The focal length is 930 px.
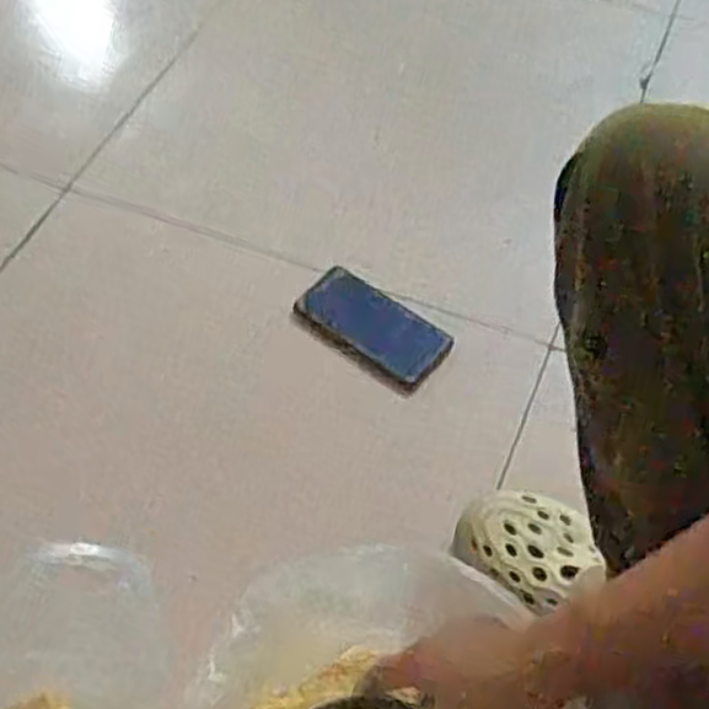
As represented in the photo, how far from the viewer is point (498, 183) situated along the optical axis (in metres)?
1.078

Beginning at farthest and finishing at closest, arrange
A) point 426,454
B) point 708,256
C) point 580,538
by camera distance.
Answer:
1. point 426,454
2. point 580,538
3. point 708,256

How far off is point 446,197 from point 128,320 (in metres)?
0.396

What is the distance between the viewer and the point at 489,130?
3.345 ft

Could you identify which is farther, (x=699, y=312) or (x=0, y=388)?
(x=0, y=388)

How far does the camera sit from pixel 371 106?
1026 millimetres

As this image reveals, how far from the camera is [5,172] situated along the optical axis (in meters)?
1.208

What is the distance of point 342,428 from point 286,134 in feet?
1.208

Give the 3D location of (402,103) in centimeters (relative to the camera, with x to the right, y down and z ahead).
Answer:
(5.3, -27.5, 101.3)

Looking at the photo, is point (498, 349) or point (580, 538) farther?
point (498, 349)

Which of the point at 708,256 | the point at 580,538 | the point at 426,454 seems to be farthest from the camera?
the point at 426,454

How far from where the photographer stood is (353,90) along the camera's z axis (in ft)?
3.340

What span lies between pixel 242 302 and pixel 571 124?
15.76 inches

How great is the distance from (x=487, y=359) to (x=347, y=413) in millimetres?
159

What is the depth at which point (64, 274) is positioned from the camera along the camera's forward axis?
3.381 ft

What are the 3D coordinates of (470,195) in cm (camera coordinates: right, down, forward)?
(13.7, -18.9, 110.1)

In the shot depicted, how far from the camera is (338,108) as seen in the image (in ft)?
3.424

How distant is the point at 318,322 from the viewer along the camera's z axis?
1011mm

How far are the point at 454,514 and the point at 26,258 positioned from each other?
0.542 meters

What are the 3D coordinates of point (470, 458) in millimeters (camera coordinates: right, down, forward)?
(119, 106, 960)

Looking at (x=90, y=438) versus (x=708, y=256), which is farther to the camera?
(x=90, y=438)

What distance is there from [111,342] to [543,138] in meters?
0.518

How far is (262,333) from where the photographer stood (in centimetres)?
100.8
